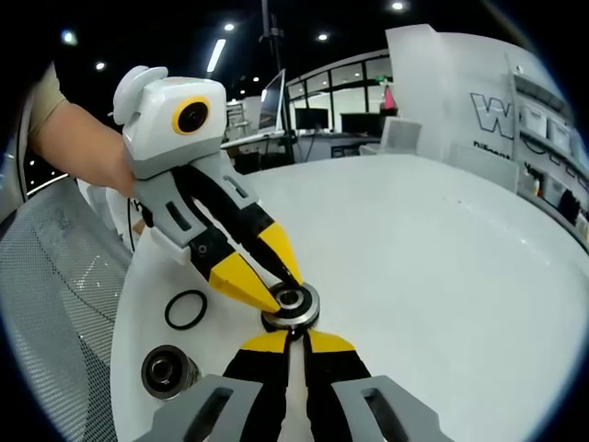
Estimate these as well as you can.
The depth of the spot at <233, 131> is 132.5 inches.
Between the spot at <421, 182> and the spot at <255, 79>, the more distant from the lens is the spot at <255, 79>.
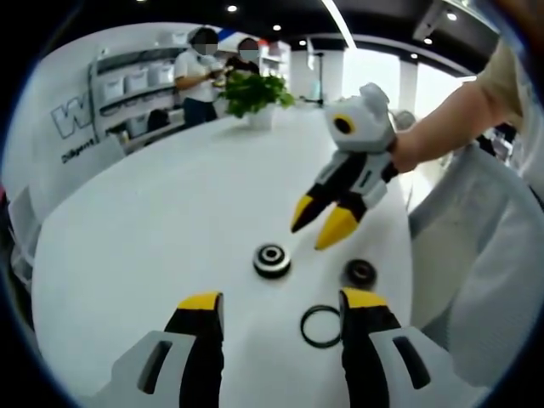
The depth of the spot at <127, 267> is 7.5 inches.
Between the spot at <396, 138> and the spot at <283, 208>, the more distant from the lens is the spot at <283, 208>.
